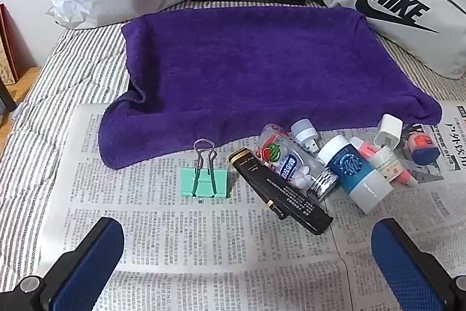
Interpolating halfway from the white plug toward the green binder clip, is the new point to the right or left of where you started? left
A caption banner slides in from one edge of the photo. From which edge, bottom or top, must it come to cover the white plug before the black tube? top
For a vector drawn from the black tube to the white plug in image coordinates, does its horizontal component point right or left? right
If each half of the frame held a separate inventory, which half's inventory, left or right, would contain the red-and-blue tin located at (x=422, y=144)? right
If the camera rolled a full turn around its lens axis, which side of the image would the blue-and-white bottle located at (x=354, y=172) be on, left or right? right
